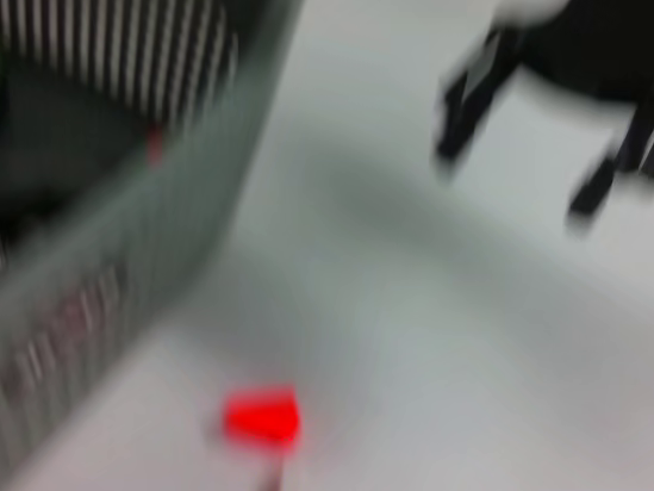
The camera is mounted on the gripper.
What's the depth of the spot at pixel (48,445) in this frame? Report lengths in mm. 295 mm
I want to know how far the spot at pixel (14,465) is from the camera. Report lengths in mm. 282 mm
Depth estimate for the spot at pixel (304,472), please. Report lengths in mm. 316 mm
